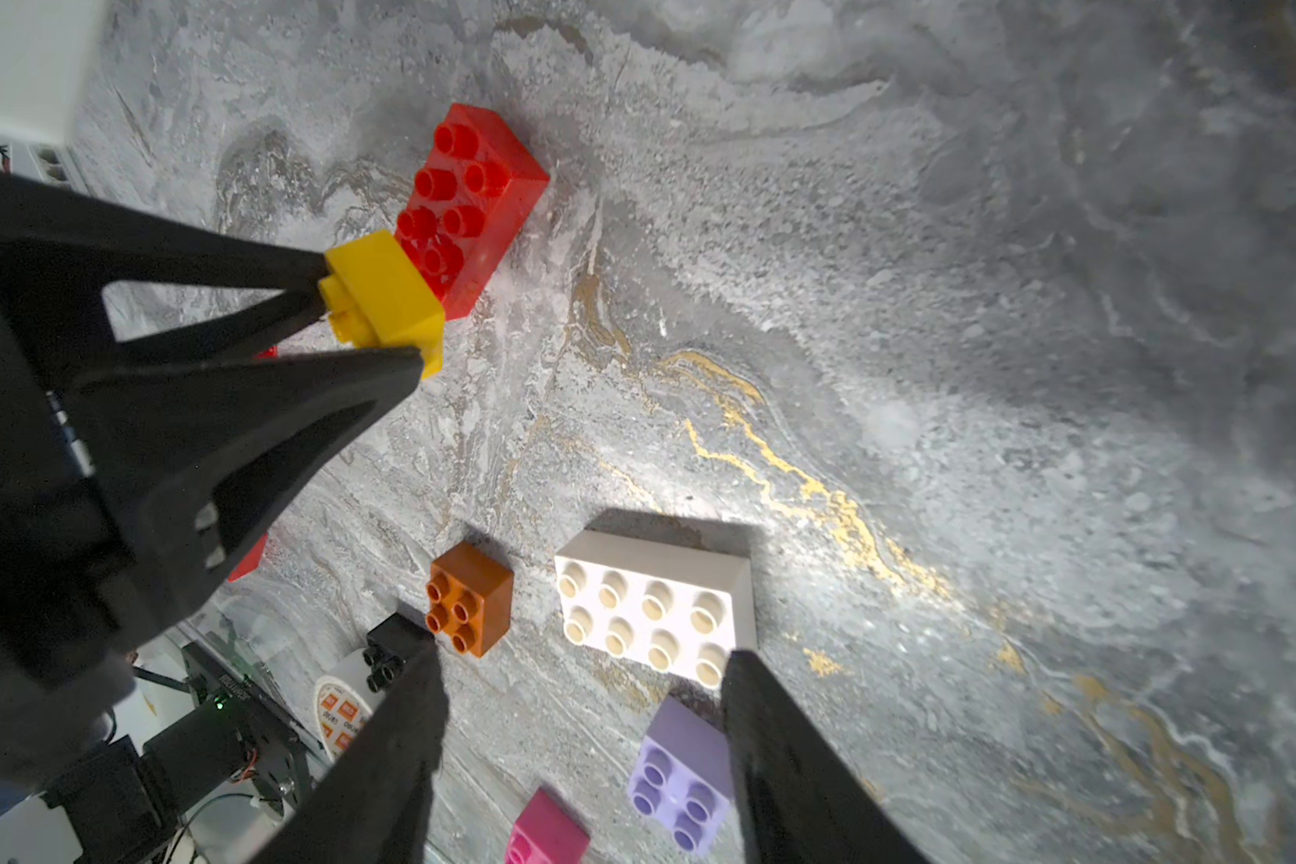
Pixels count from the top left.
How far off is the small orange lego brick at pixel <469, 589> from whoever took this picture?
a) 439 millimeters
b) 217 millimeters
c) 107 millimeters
b
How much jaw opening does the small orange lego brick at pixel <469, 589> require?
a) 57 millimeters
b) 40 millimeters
b
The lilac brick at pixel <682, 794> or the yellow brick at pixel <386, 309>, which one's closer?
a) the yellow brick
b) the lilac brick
a
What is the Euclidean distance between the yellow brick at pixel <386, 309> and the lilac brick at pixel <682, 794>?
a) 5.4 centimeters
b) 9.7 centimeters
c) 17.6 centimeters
c
